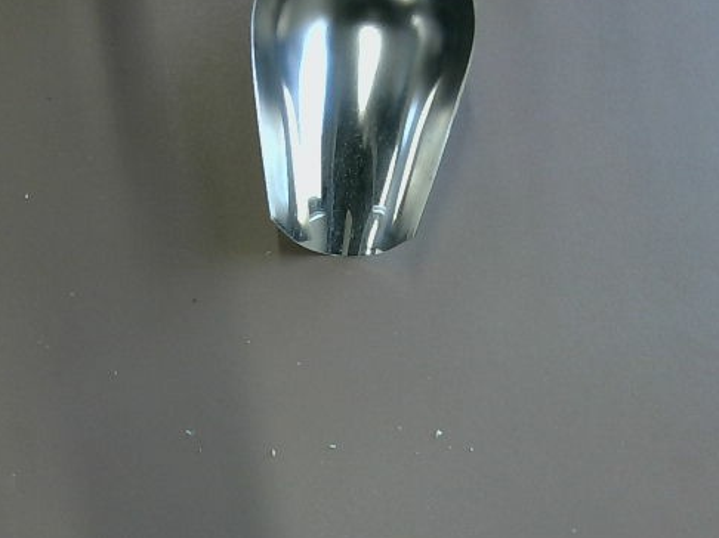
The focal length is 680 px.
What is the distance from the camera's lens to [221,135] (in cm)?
33.4

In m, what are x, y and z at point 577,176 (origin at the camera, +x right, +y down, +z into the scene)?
(0.105, -0.044, 0.339)

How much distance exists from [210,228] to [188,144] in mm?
43

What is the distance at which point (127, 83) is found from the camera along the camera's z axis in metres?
0.333

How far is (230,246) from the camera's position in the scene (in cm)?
33.2

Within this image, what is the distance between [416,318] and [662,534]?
158 mm

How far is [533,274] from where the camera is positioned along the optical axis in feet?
1.104

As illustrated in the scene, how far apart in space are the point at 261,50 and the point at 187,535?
0.758ft

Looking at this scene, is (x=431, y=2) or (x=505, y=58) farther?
(x=505, y=58)

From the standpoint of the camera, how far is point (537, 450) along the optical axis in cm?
33.4

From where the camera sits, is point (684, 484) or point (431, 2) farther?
point (684, 484)

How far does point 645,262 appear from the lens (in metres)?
0.338

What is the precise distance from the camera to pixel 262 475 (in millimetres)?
329

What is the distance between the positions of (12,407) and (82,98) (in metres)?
0.156

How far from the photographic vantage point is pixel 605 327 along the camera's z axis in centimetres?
33.7

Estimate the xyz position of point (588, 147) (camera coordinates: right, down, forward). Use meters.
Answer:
(0.110, -0.059, 0.339)

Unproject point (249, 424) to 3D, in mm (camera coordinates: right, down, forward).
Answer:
(-54, 76, 329)

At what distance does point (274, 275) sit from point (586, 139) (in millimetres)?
165

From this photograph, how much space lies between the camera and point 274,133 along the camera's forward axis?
30.7 centimetres

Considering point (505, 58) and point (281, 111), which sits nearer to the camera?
point (281, 111)

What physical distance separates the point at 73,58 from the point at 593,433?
313 mm
